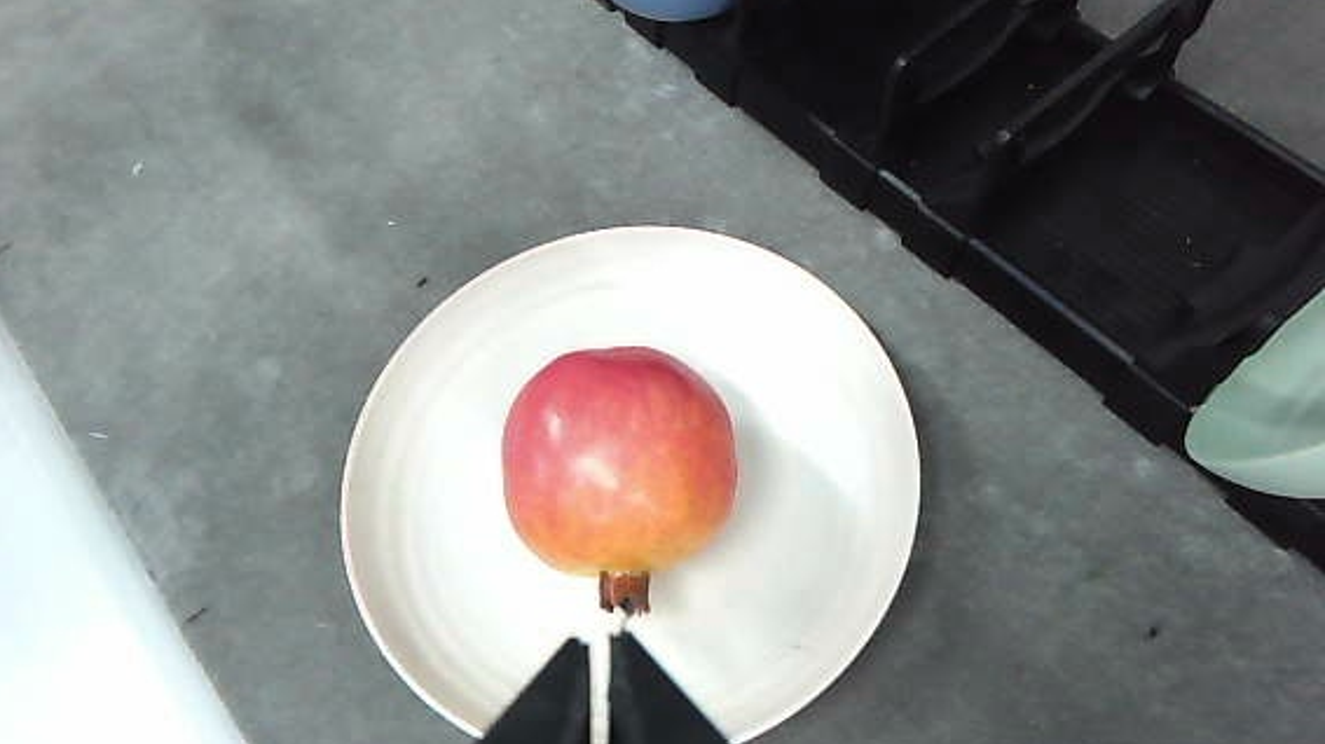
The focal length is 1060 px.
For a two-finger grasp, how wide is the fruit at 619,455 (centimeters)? From the image, the width of the fruit at 619,455 is estimated at 7.5 centimeters.
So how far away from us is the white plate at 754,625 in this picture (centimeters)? The estimated depth of the white plate at 754,625 from the camera is 35.8 centimeters.
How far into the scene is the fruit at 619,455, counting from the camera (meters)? The depth of the fruit at 619,455 is 0.315 meters.
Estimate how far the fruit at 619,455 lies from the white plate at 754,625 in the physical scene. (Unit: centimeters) The distance of the white plate at 754,625 from the fruit at 619,455 is about 8.7 centimeters.
